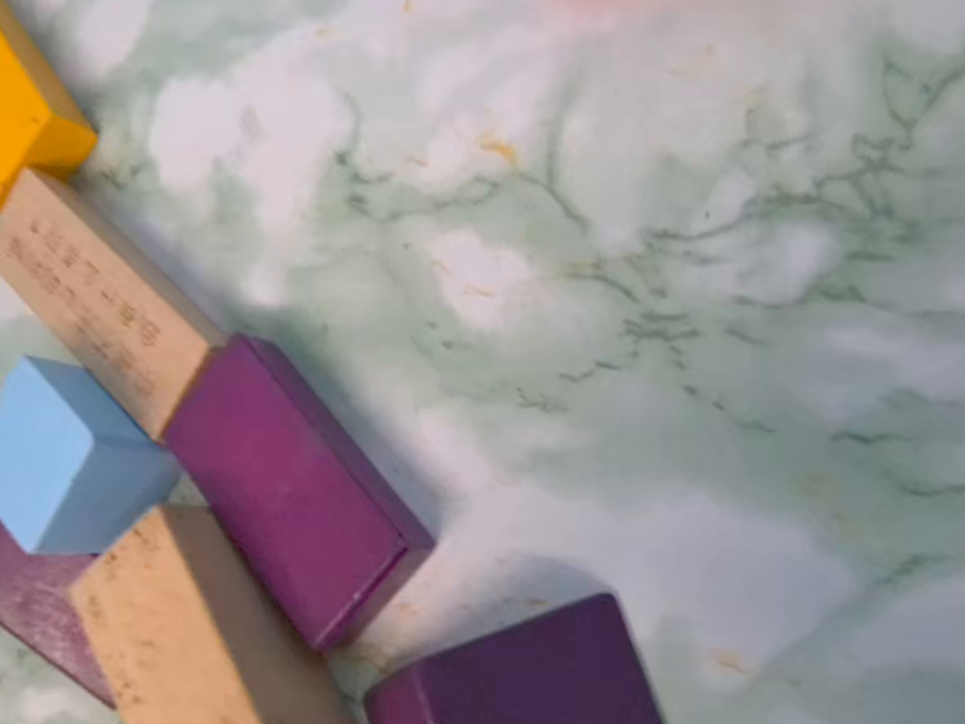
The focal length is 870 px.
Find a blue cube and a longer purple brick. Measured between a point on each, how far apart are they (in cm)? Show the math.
Blue cube: at (62, 457), depth ≈ 18.1 cm
Longer purple brick: at (289, 492), depth ≈ 17.7 cm
Difference across the image ≈ 4.9 cm
Depth difference = 18.1 - 17.7 = 0.4 cm
Distance = sqrt(difference across the image^2 + depth difference^2) = sqrt(4.9^2 + 0.4^2) = 4.9 cm
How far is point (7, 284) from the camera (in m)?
0.234
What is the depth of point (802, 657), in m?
0.149
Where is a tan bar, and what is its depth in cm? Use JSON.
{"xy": [215, 680], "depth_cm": 16.3}
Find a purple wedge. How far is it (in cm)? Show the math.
Pixel: (8, 587)
Edge pixels: (8, 632), (65, 556)
Apparent size = sqrt((65 - 8)^2 + (632 - 556)^2) = 95 px
Real size ≈ 2.3 cm
Distance from the camera = focal length * real size / apparent size = 870 * 2.3 / 95 = 21.1 cm
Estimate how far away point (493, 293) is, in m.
0.177
